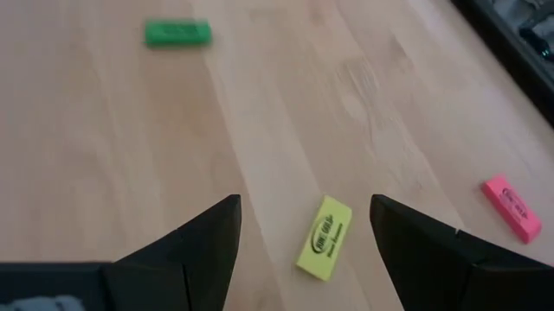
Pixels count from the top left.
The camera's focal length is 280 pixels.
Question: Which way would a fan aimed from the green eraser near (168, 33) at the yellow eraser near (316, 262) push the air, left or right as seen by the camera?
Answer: right

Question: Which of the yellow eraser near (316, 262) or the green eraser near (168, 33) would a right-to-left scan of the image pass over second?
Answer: the green eraser

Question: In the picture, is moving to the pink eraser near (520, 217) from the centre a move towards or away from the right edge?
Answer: towards

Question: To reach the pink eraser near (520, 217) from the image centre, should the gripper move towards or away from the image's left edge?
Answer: away from

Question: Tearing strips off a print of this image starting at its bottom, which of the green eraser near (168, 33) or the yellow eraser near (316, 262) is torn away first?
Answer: the yellow eraser

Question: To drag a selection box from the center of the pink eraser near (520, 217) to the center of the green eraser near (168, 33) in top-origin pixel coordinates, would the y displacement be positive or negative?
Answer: negative

